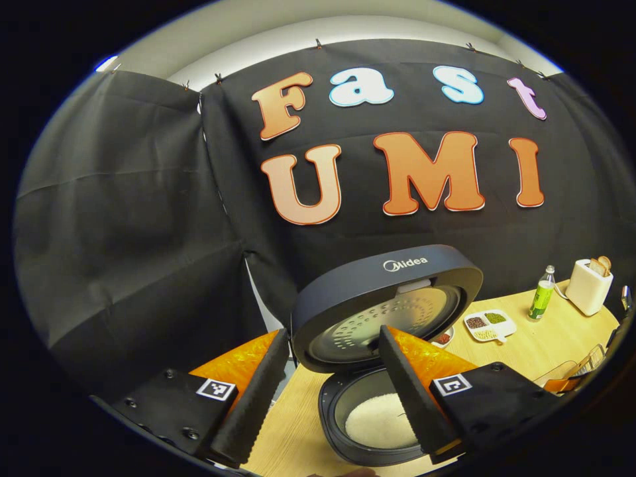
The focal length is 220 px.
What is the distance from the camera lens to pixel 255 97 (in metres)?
0.757

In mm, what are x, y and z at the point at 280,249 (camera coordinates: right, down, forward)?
(-173, 57, 963)

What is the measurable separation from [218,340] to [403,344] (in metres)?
0.829

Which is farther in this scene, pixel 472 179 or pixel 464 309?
pixel 472 179

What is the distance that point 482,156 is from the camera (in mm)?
528

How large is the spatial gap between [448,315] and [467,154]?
648 millimetres

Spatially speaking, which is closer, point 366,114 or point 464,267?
point 464,267

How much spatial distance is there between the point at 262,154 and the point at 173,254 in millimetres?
573

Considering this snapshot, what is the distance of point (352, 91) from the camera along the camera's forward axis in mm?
630

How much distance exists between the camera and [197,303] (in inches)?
24.97

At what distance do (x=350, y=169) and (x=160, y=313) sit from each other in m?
0.830

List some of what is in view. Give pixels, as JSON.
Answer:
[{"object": "rice cooker", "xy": [366, 424]}]

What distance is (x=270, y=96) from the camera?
2.421ft

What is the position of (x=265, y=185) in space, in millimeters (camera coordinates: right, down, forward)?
(-224, -259, 864)

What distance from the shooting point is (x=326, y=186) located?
0.760 m

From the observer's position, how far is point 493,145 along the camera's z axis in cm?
49.8

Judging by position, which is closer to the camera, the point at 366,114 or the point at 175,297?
the point at 175,297

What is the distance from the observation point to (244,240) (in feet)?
3.160
